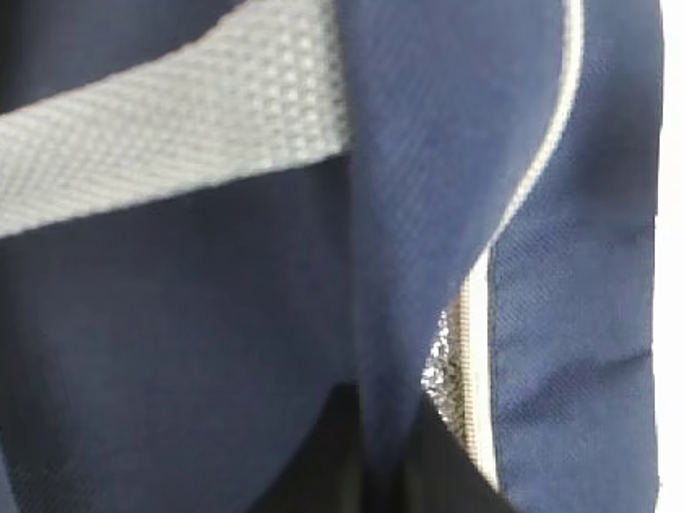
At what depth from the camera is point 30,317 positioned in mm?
131

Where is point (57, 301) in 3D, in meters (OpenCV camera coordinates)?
(-0.046, 0.007, 0.130)

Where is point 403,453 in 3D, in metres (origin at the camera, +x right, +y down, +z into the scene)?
(0.007, 0.024, 0.096)

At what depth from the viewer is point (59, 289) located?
13.0 centimetres

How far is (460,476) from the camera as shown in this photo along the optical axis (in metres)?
0.091

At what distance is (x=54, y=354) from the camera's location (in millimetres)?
132

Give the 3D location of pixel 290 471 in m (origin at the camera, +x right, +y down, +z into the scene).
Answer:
(-0.006, 0.024, 0.091)

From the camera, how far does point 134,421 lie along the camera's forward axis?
13.2 centimetres

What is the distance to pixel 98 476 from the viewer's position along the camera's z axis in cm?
13.4

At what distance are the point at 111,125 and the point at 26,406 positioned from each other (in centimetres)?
5.7

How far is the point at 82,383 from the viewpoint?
0.132m

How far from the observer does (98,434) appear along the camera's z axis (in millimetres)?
133

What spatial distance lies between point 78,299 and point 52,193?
30 mm

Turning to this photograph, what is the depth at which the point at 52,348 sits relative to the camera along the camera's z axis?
0.432 feet
